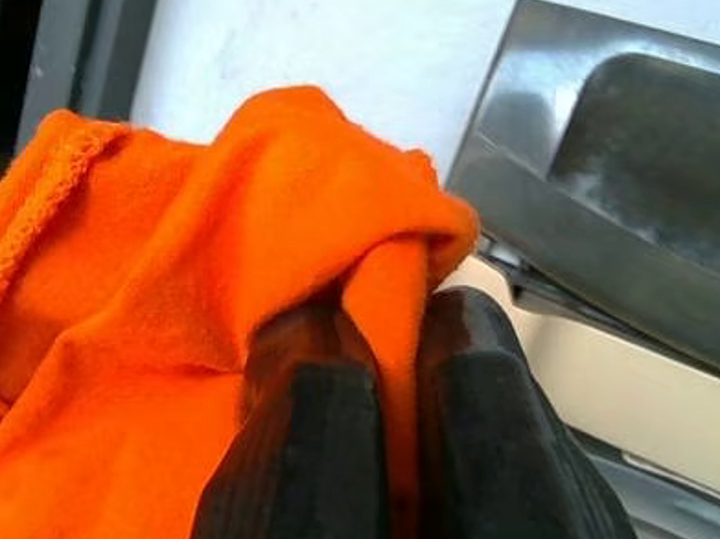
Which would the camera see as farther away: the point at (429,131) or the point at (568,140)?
The point at (429,131).
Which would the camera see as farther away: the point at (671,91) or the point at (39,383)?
The point at (671,91).
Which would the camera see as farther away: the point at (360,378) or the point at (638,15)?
The point at (638,15).
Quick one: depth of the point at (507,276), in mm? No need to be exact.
466 mm.
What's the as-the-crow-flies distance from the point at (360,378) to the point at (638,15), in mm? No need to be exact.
552 mm.
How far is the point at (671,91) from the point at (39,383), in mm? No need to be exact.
440 mm.
